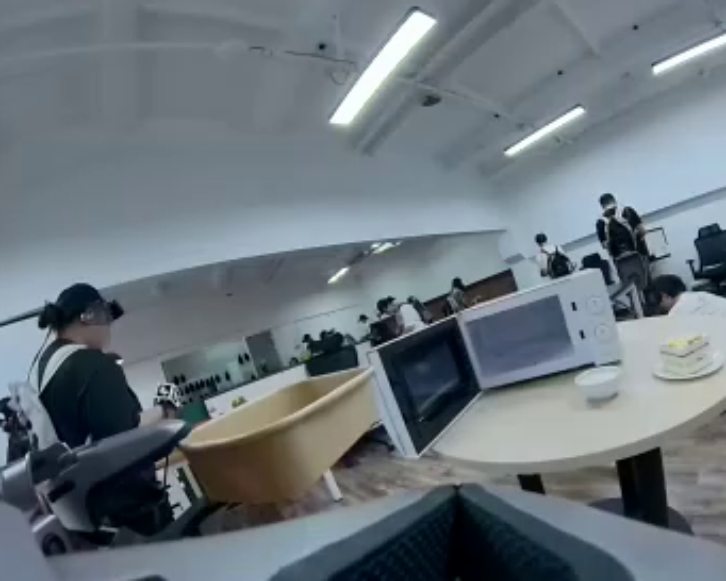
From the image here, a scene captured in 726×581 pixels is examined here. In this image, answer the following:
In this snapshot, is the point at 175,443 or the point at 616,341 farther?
the point at 616,341

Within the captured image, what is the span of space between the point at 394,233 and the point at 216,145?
2.22m

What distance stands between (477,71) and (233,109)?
8.521 ft

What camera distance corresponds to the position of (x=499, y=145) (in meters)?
4.43

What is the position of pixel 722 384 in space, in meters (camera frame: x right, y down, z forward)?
(0.573, 0.150, 0.297)

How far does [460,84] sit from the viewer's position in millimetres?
3315

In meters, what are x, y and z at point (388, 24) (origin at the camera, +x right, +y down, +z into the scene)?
(0.074, -2.341, 2.469)

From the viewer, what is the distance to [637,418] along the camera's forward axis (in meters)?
0.37

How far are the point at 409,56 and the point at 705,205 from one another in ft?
13.83

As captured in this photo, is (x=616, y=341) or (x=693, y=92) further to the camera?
(x=693, y=92)

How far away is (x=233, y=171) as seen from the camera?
3299 mm

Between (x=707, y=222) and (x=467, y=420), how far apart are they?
4842 mm

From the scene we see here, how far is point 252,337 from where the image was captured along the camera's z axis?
4758mm

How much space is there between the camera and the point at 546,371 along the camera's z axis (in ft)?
2.38

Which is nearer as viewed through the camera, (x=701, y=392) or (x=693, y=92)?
(x=701, y=392)

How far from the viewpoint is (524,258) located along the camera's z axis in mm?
5129

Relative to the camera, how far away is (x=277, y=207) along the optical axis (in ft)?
11.29

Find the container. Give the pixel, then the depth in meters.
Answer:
[286, 435], 0.188 meters
